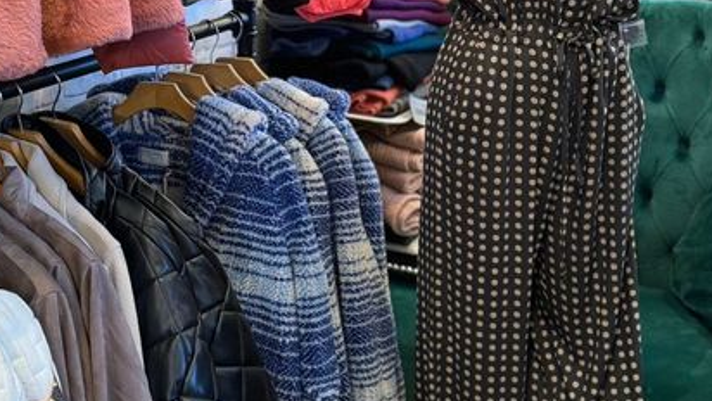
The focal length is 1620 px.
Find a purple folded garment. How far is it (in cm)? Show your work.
Position in the image: (413, 16)
Edge pixels: (370, 12), (450, 18)
Size in the image = √((450 − 370)² + (18 − 12)²) = 80 px
True size ≈ 16.9 cm
Distance = focal length × true size ÷ size in the image = 1620 × 16.9 ÷ 80 = 342.2 cm
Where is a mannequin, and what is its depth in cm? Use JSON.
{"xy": [541, 147], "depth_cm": 267.8}
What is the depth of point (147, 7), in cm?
230.9
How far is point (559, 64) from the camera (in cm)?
265.8
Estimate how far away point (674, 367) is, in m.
2.977
